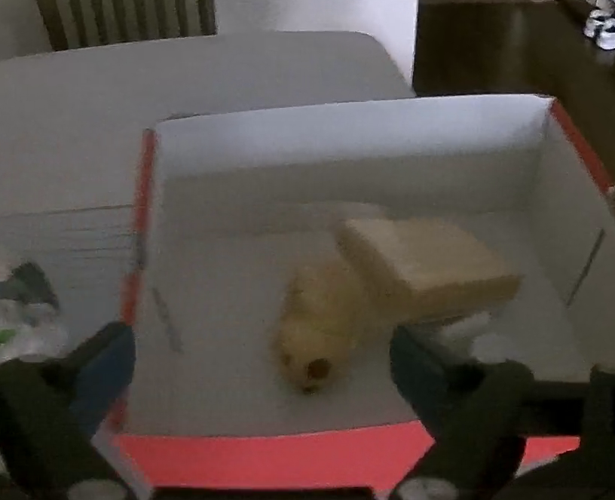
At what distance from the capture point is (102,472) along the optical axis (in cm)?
6.2

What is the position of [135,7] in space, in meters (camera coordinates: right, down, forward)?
(-0.404, -0.570, 1.200)

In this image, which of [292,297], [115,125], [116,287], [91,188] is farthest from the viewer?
[115,125]

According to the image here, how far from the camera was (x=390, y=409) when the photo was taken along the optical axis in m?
0.323

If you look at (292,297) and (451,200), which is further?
(451,200)

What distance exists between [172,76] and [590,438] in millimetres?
584

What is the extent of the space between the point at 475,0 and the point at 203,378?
2.551 m

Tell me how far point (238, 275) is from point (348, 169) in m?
0.106

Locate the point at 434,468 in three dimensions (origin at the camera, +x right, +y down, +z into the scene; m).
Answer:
(0.016, 0.028, 0.067)

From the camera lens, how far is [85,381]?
0.339 ft

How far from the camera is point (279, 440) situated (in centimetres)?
20.8

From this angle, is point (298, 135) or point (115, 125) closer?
point (298, 135)

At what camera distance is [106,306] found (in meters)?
0.380

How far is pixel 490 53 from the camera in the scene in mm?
2078

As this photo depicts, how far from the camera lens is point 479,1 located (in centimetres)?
239.8

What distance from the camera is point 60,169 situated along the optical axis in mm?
479

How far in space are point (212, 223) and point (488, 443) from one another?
34.5 cm

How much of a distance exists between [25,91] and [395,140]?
44.8 centimetres

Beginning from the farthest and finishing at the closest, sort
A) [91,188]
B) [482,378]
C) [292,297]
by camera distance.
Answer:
[91,188] → [292,297] → [482,378]

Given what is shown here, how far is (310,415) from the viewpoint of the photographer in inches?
12.65

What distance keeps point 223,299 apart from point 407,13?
3.961 ft

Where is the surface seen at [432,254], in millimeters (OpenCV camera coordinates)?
(76, 3, 337)

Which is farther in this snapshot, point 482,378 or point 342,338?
point 342,338
